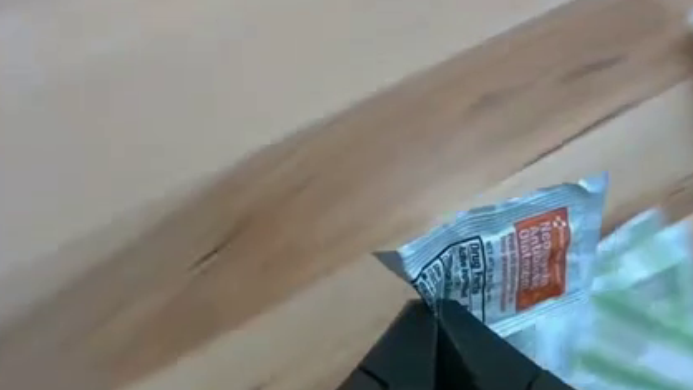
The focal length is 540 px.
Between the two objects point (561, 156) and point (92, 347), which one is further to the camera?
point (561, 156)

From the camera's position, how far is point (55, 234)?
0.154 meters

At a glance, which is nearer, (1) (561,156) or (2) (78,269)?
(2) (78,269)

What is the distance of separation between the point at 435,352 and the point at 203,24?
0.127 metres

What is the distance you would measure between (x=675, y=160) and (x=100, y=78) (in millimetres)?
195

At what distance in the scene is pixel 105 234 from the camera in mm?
157

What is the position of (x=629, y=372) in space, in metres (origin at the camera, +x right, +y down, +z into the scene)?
(0.100, 0.062, 0.178)

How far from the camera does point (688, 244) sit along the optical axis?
187 millimetres

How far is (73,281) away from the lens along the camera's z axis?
15.4cm

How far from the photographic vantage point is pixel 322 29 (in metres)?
0.173

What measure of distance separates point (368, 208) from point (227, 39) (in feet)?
0.218

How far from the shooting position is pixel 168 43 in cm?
16.4

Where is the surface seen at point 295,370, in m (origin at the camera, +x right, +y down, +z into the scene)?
(-0.015, 0.054, 0.162)

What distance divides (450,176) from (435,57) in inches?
1.55

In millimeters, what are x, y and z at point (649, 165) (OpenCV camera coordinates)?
(110, -11, 189)

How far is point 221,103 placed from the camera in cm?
16.5

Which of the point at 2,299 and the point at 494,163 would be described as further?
the point at 494,163

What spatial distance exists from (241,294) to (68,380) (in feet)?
0.172

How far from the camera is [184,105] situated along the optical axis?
16.4 cm

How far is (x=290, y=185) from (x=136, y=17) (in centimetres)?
6.5

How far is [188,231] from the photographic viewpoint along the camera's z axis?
0.161 m
